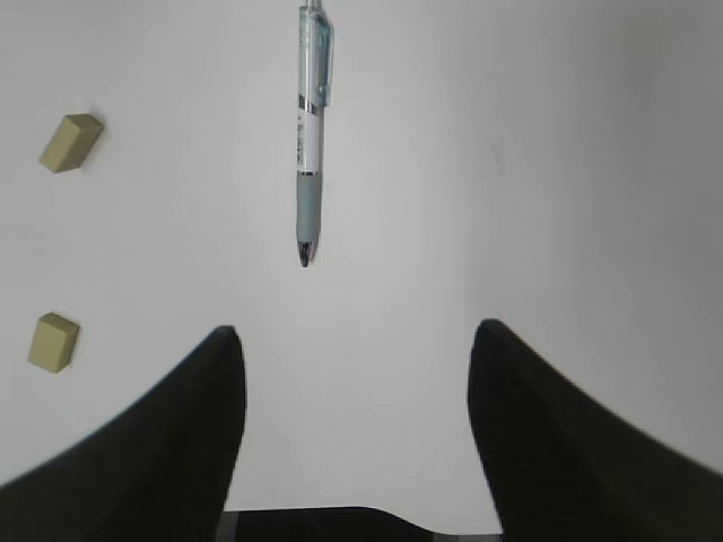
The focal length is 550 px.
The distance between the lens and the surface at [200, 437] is 9 centimeters.
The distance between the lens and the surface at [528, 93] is 27 centimeters.
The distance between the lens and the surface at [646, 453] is 7 centimeters.
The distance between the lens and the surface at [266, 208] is 31 centimeters.
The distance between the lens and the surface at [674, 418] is 31 centimeters.
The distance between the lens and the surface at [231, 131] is 30 centimeters.
